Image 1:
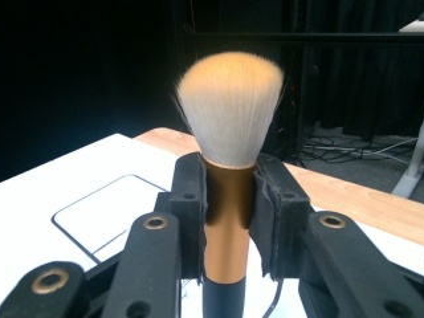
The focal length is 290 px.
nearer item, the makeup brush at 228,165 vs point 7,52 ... the makeup brush at 228,165
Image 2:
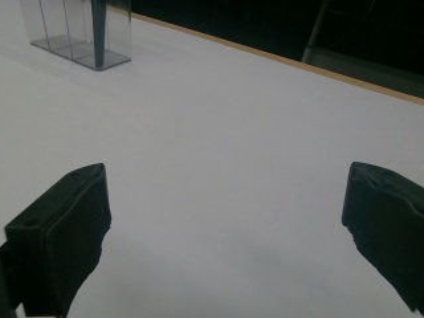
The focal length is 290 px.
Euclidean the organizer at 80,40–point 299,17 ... 63.9 in
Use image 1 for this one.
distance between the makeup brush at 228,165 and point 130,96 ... 51.0 in
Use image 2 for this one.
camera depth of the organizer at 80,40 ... 12.4 in
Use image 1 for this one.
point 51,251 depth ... 11.1 in
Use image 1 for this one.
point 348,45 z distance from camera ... 35.2 in
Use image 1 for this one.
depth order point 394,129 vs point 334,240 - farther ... point 394,129
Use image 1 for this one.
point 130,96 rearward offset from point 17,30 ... 15.4 in
